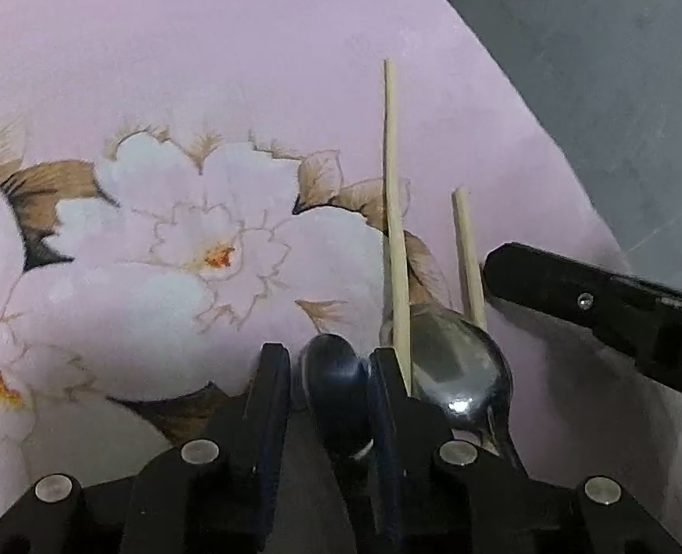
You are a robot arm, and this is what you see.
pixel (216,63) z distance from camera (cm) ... 16
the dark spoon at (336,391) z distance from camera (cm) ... 11
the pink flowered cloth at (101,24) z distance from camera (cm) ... 15
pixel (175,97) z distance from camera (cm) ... 15
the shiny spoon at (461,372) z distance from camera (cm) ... 14
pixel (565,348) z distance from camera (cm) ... 17
